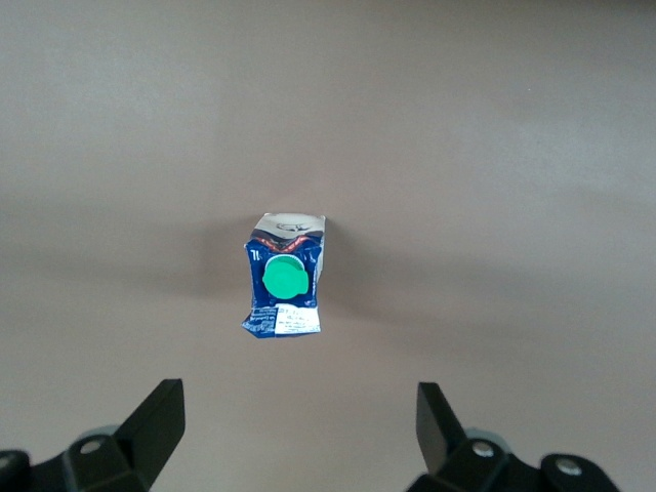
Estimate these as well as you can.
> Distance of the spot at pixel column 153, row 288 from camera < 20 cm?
no
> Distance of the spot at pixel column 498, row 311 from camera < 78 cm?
yes
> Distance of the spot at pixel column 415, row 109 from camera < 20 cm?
no
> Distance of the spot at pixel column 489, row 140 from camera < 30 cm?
no
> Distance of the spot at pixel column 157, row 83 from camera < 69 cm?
yes
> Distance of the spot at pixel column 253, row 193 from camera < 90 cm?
yes
